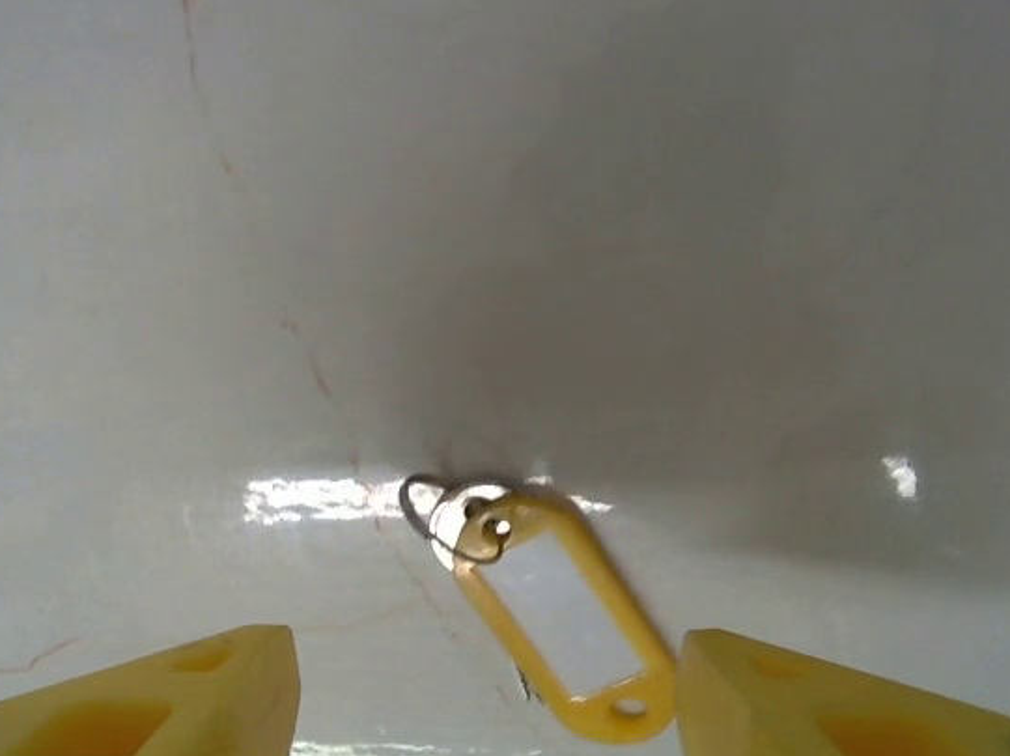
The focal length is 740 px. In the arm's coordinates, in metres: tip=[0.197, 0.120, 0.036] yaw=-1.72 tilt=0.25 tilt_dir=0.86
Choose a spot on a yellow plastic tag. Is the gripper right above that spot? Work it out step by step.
Yellow plastic tag: at (628, 710)
Spot straight below the gripper: (518, 569)
Error right in the image ≈ 0.018 m
Error up in the image ≈ -0.025 m
Image right, in the arm's axes = (cos(yaw), sin(yaw)) = (cos(-1.72), sin(-1.72)) = (-0.149, -0.989)
Image up, in the arm's axes = (-sin(yaw), cos(yaw)) = (0.989, -0.149)
Move = error right · image right + error up · image up = 0.018 · (-0.149, -0.989) + (-0.025) · (0.989, -0.149) = (-0.027, -0.014) m
New position = tip + move = (0.197, 0.120) + (-0.027, -0.014) = (0.170, 0.106) m
Distance to move = √((-0.027)² + (-0.014)²) = 0.030 m
Lined up (within 0.02 m)? 0.030 ≥ 0.02, so no
